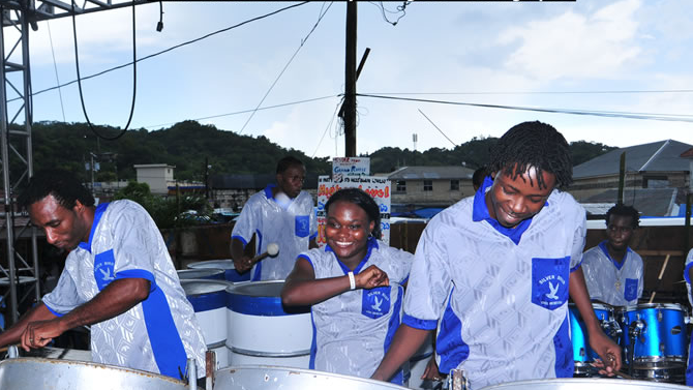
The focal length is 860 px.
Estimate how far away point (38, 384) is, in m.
2.210
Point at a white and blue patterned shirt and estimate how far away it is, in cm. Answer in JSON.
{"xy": [498, 290], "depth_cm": 220.0}
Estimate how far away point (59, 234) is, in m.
2.496
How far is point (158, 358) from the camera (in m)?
2.529
